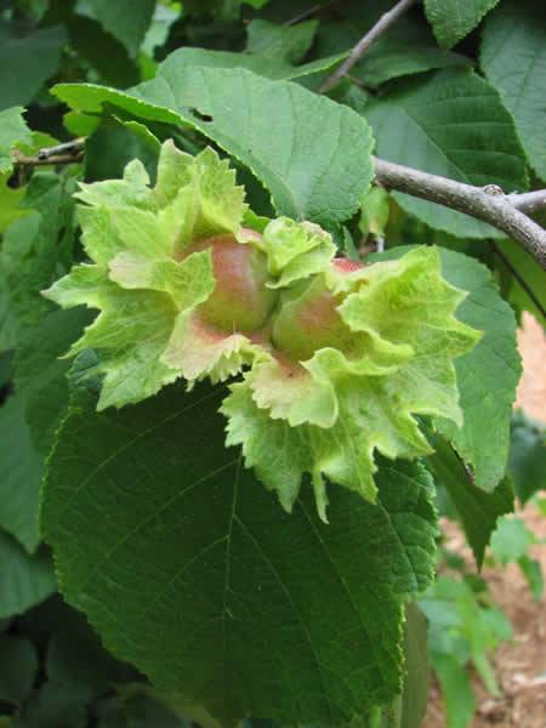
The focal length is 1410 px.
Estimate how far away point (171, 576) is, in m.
0.28
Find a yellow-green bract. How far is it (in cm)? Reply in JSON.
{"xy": [263, 324], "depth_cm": 25.0}
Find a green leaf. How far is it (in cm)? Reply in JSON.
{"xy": [232, 564], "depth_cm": 27.9}
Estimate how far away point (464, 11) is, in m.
0.37
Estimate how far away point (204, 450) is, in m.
0.27
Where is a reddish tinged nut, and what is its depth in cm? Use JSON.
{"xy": [313, 319], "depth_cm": 24.1}
